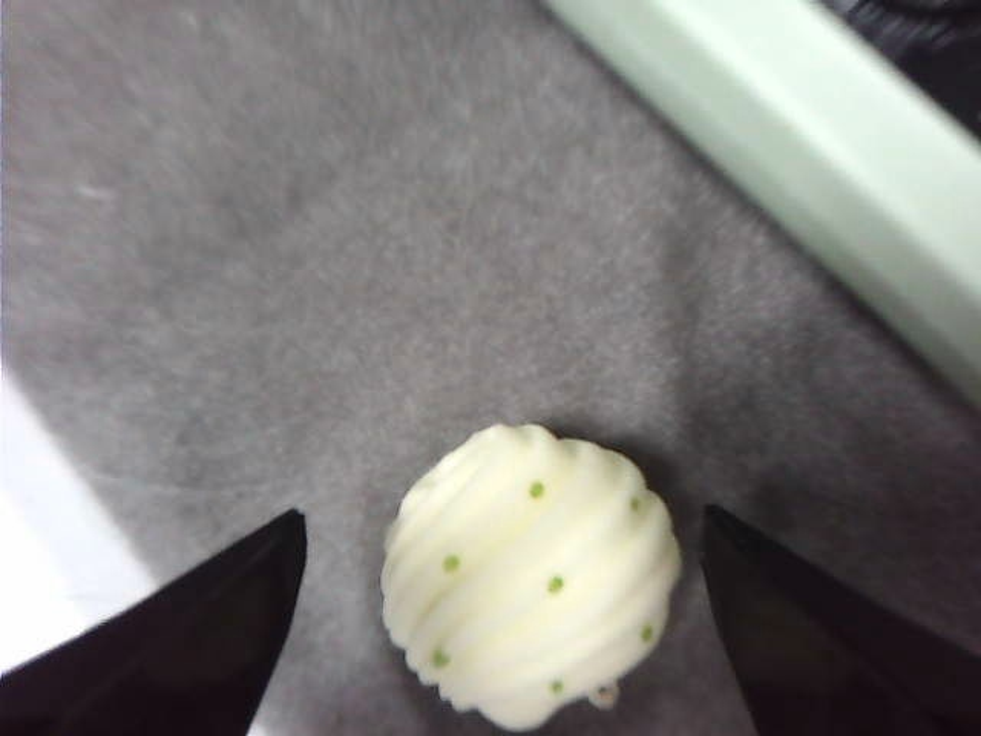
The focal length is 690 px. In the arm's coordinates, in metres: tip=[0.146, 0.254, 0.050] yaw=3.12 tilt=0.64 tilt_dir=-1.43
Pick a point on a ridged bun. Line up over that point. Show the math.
Ridged bun: pixel (529, 575)
Going straight down, the gripper lands at: (508, 531)
Offset right in the image ≈ 0.004 m
Offset up in the image ≈ -0.007 m
Image right, in the arm's axes = (cos(yaw), sin(yaw)) = (cos(3.12), sin(3.12)) = (-1.000, 0.022)
Image up, in the arm's axes = (-sin(yaw), cos(yaw)) = (-0.022, -1.000)
Move = offset right · image right + offset up · image up = 0.004 · (-1.000, 0.022) + (-0.007) · (-0.022, -1.000) = (-0.004, 0.007) m
Target = tip + move = (0.146, 0.254) + (-0.004, 0.007) = (0.142, 0.261) m
Length of the move = √((-0.004)² + 0.007²) = 0.008 m
Already lined up (within 0.02 m)? 0.008 < 0.02, so yes
